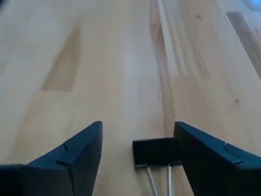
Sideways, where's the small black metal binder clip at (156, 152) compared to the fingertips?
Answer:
Right: 1.2 centimeters.
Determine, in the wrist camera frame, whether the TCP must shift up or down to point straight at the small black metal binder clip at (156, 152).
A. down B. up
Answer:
A.
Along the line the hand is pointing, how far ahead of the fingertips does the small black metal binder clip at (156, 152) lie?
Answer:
0.7 centimeters.
